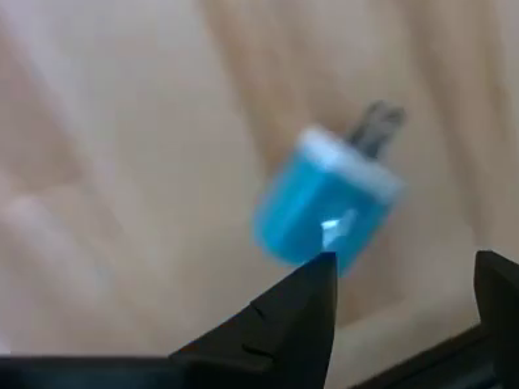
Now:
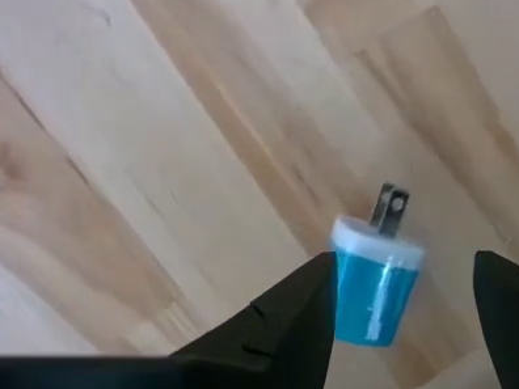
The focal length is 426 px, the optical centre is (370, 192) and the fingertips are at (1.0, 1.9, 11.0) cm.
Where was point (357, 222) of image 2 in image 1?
[334, 137]
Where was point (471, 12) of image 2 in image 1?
out of view
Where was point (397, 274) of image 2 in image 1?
[369, 202]
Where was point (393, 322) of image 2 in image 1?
[350, 255]
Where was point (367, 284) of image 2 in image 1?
[334, 205]
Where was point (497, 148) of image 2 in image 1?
[489, 99]
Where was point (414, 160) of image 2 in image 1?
[406, 85]
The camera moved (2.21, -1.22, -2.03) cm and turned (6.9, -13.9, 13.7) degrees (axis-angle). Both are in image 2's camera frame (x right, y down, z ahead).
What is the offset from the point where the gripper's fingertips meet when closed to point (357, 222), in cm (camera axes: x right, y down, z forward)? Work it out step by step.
Same point in image 1: (334, 137)
Lens distortion: small
Corrected for the turn = (334, 137) rotated by (-6.9, 13.9, -13.7) degrees = (431, 186)
Parallax in x = 431 - 357 = 74 px
Pixels from centre = 431 - 370 = 61 px
Depth = (focal length * move right - pixels from centre * move ahead) / parallax = (426 * 2.21 - 61 * (-2.03)) / 74 = (941.46 - (-123.83)) / 74 = 1065.29 / 74 = 14.4 cm
Right of the camera = (x - centre x) * depth / focal length = (357 - 370) * 14.4 / 426 = -0.4 cm
Down from the camera = (y - centre y) * depth / focal length = (222 - 192) * 14.4 / 426 = 1.0 cm
From the fingertips = (right, down, depth) - fingertips = (-0.4, 1.0, 14.4) - (1.0, 1.9, 11.0) = (-1.4, -0.9, 3.4) cm
Would the fingertips close on that exact spot? no
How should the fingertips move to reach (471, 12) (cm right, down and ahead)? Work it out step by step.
Same point in image 1: out of view, so can't triangulate
Estimated depth: about 15.4 cm
Right of the camera = (x - centre x) * depth / focal length = (471 - 370) * 15.4 / 426 = 3.7 cm
Down from the camera = (y - centre y) * depth / focal length = (12 - 192) * 15.4 / 426 = -6.5 cm
From the fingertips = (right, down, depth) - fingertips = (3.7, -6.5, 15.4) - (1.0, 1.9, 11.0) = (2.7, -8.4, 4.4) cm
Would the fingertips close on that exact spot? no
